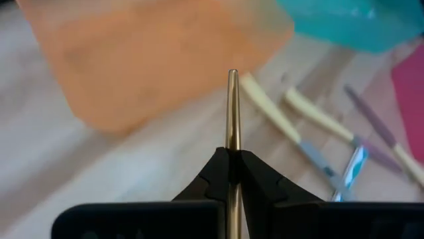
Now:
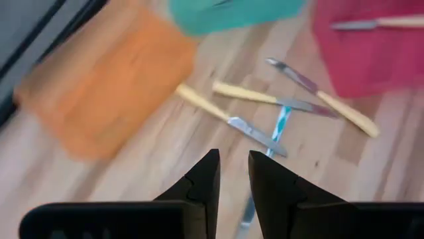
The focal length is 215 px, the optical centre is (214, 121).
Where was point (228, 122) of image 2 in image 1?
[295, 144]
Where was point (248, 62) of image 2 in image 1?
[325, 83]
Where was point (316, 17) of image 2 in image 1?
[396, 66]
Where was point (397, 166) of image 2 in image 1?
out of view
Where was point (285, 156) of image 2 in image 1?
hidden
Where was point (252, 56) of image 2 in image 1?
[329, 77]
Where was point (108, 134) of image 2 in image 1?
[126, 99]
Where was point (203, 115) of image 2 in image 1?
[262, 123]
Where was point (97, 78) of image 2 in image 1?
[133, 20]
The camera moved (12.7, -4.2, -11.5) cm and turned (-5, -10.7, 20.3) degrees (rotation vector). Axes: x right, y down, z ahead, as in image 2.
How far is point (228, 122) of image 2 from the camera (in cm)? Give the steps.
Match in image 1: (295, 144)
Lens distortion: small
With the camera's turn undone = (295, 144) rotated by (5, 10.7, -20.3) degrees = (344, 87)
Shift in x = 344 − 228 = 116 px
Pixels from centre = 344 − 214 = 130 px
Depth = (focal length × move right − pixels from centre × move ahead) ÷ shift = (215 × 12.7 − 130 × (-11.5)) ÷ 116 = (2730.5 − (-1495)) ÷ 116 = 4225.5 ÷ 116 = 36.4 cm
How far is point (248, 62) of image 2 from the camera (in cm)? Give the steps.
Match in image 1: (325, 83)
Lens distortion: small
With the camera's turn undone = (325, 83) rotated by (5, 10.7, -20.3) degrees = (357, 8)
Shift in x = 357 − 248 = 109 px
Pixels from centre = 357 − 214 = 143 px
Depth = (focal length × move right − pixels from centre × move ahead) ÷ shift = (215 × 12.7 − 143 × (-11.5)) ÷ 109 = (2730.5 − (-1644.5)) ÷ 109 = 4375 ÷ 109 = 40.1 cm
